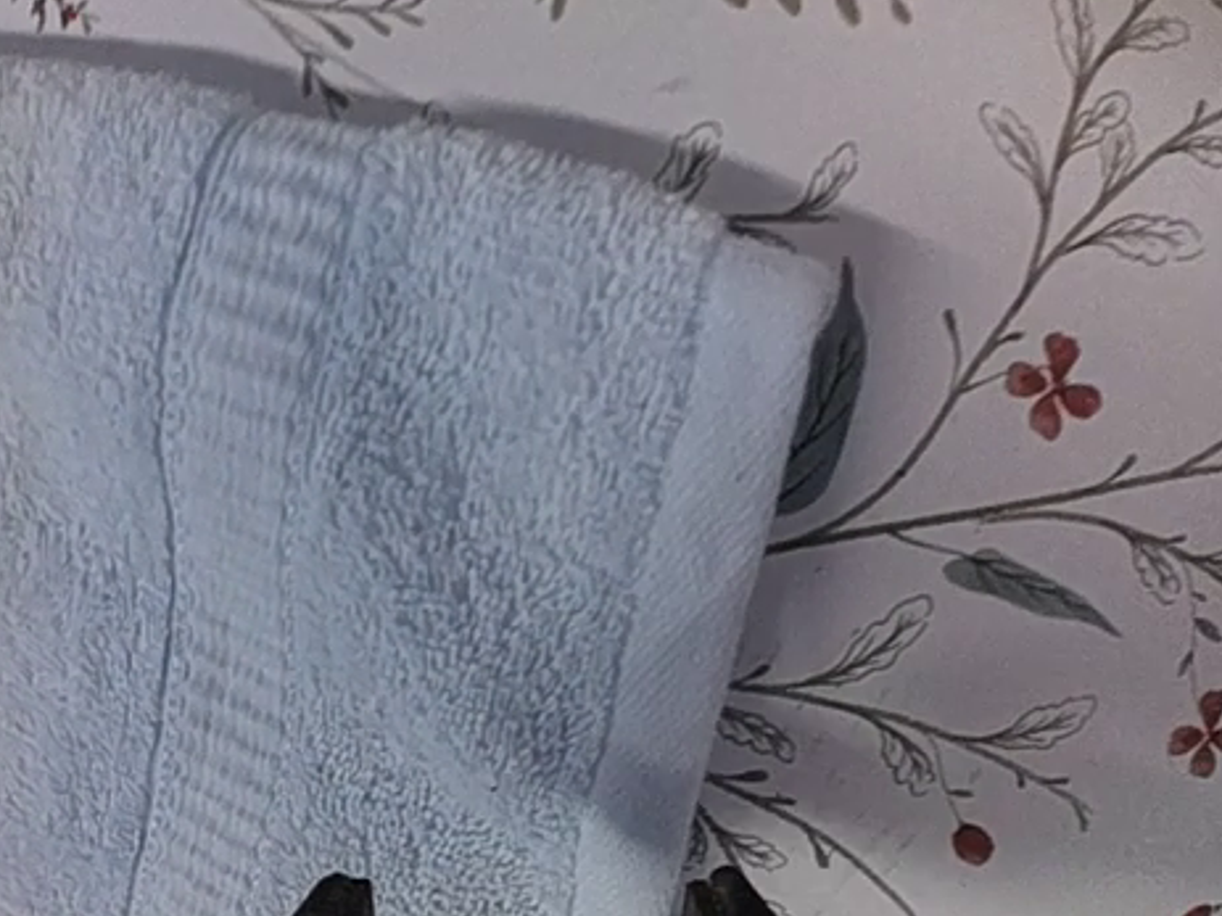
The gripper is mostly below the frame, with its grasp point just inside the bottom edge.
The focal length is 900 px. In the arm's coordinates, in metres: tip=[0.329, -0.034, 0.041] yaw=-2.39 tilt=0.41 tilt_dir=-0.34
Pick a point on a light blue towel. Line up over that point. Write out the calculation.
Light blue towel: at (209, 502)
Where the gripper would land: (566, 805)
Offset right in the image ≈ -0.055 m
Offset up in the image ≈ 0.043 m
Image right, in the arm's axes = (cos(yaw), sin(yaw)) = (cos(-2.39), sin(-2.39)) = (-0.731, -0.683)
Image up, in the arm's axes = (-sin(yaw), cos(yaw)) = (0.683, -0.731)
Move = offset right × image right + offset up × image up = -0.055 × (-0.731, -0.683) + 0.043 × (0.683, -0.731) = (0.070, 0.006) m
Target = tip + move = (0.329, -0.034) + (0.070, 0.006) = (0.399, -0.028) m
Length of the move = √(0.070² + 0.006²) = 0.070 m
Lined up to begin with (within 0.02 m)? 0.070 ≥ 0.02, so no
